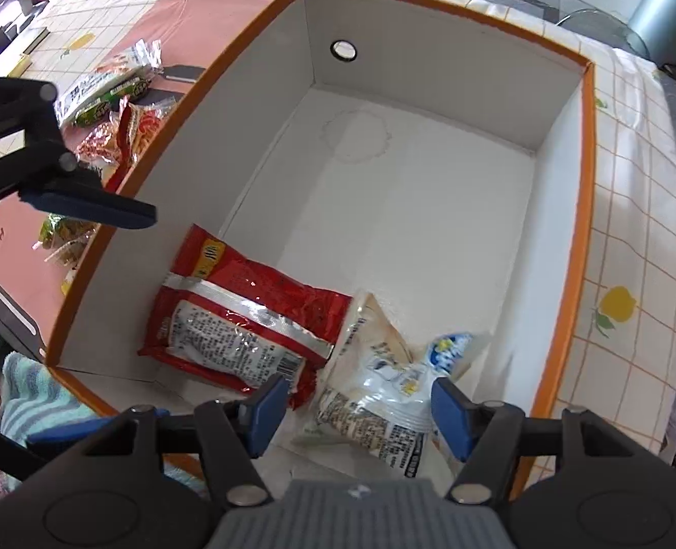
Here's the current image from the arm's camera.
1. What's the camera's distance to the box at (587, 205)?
0.153 m
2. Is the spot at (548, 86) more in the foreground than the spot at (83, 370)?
no
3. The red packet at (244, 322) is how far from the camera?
0.221 m
